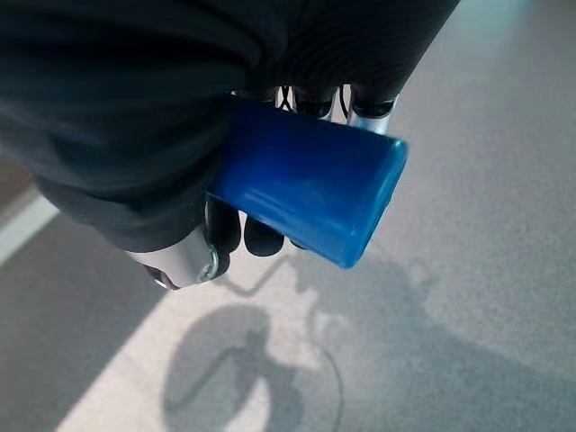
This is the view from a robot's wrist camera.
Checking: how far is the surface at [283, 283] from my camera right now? ~39.9 cm
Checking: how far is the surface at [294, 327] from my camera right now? ~37.1 cm
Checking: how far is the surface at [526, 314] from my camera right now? ~35.3 cm
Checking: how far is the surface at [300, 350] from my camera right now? ~35.8 cm
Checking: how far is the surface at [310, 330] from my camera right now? ~36.8 cm
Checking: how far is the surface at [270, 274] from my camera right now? ~40.7 cm
